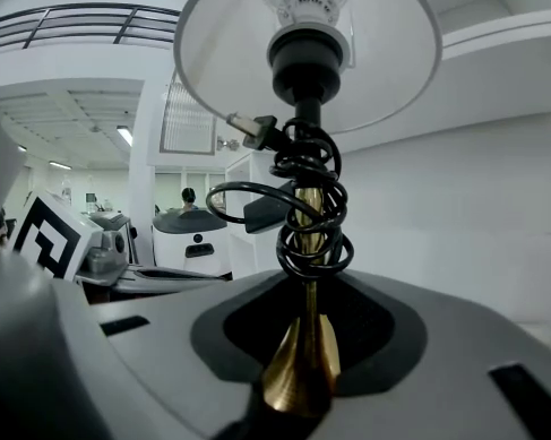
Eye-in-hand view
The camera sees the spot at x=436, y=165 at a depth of 25.9 cm.
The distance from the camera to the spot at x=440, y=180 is 25.7 cm.
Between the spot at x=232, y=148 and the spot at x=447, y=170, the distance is 77.5 cm.
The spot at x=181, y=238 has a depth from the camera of 101.5 cm.
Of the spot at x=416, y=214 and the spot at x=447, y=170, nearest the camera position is the spot at x=447, y=170.
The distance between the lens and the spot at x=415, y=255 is 33.2 cm.
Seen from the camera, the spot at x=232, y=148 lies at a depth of 72.5 cm.
